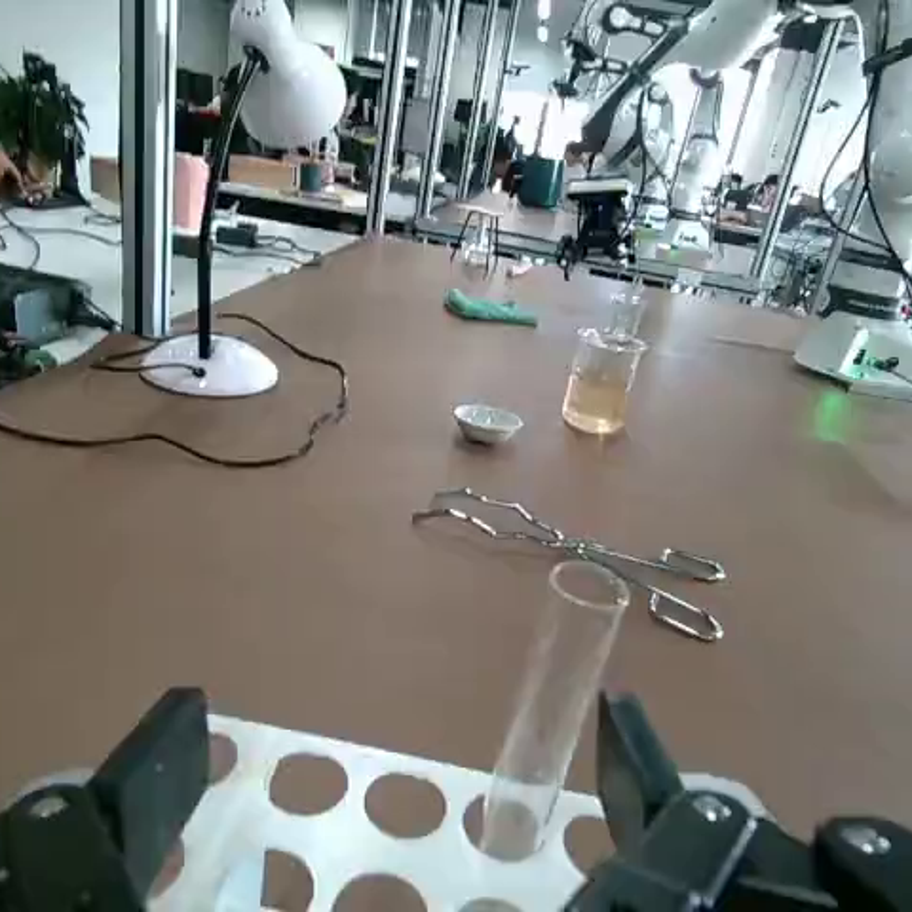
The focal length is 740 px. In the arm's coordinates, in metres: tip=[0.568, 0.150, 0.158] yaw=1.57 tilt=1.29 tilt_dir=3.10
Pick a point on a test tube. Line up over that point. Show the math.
Test tube: pixel (588, 597)
Where the gripper would land: (380, 890)
Offset right in the image ≈ 0.037 m
Offset up in the image ≈ 0.018 m
Image right, in the arm's axes = (cos(yaw), sin(yaw)) = (cos(1.57), sin(1.57)) = (0.001, 1.000)
Image up, in the arm's axes = (-sin(yaw), cos(yaw)) = (-1.000, 0.001)
Move = offset right × image right + offset up × image up = 0.037 × (0.001, 1.000) + 0.018 × (-1.000, 0.001) = (-0.018, 0.037) m
Target = tip + move = (0.568, 0.150) + (-0.018, 0.037) = (0.550, 0.187) m
Distance to move = √((-0.018)² + 0.037²) = 0.041 m
Lined up before the move (within 0.02 m)? 0.041 ≥ 0.02, so no
